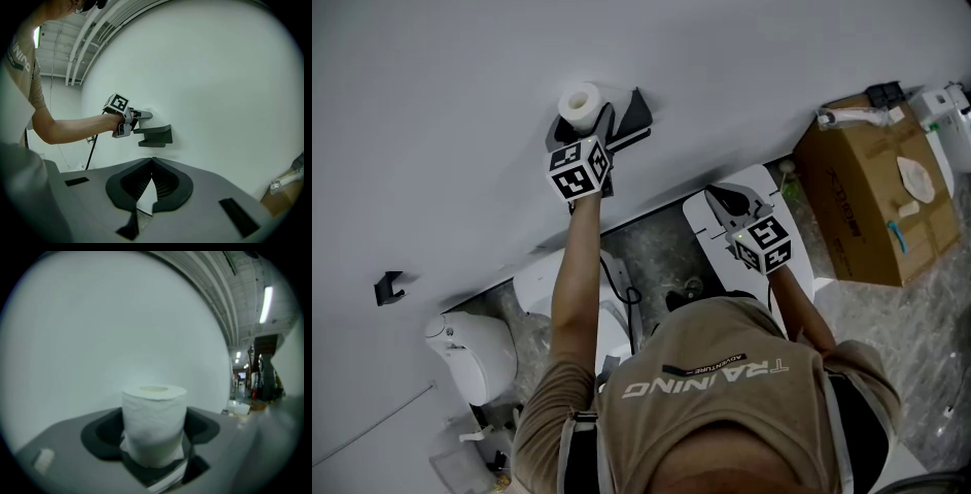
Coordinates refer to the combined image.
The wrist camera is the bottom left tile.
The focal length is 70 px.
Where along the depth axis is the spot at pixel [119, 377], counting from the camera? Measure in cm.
10.5
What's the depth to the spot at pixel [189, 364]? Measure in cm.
20.7
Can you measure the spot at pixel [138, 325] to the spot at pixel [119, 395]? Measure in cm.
13.4
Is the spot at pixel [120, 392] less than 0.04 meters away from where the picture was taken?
Nope.
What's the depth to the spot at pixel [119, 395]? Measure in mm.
103
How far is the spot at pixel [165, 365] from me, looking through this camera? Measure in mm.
154
